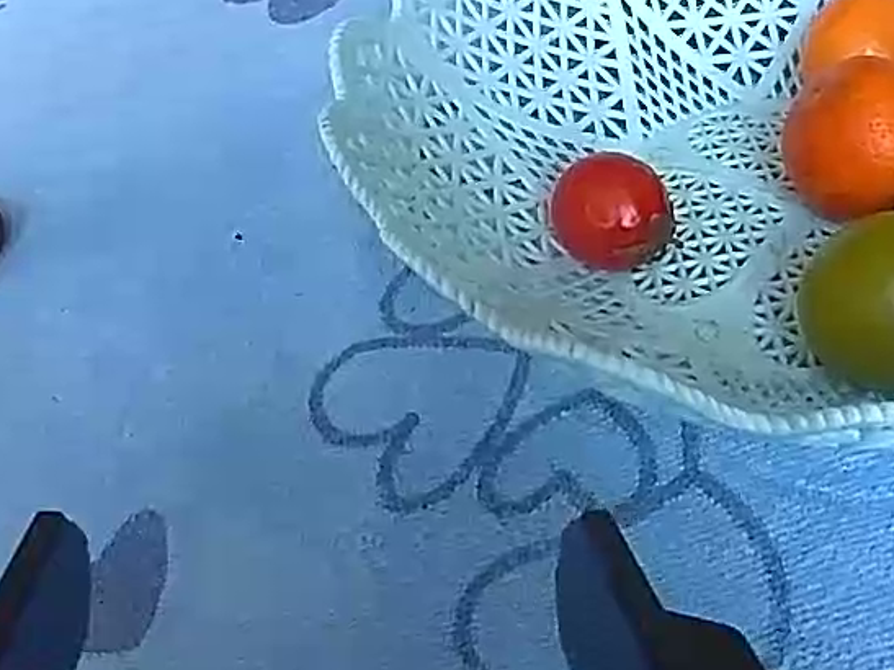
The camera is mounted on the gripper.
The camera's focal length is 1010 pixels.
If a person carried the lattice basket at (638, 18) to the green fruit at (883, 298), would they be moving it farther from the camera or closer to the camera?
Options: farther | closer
closer
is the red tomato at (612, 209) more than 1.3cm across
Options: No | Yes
Yes
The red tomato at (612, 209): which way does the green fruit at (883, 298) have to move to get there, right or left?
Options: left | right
left
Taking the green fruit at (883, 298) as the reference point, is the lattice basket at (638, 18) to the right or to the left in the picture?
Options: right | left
left
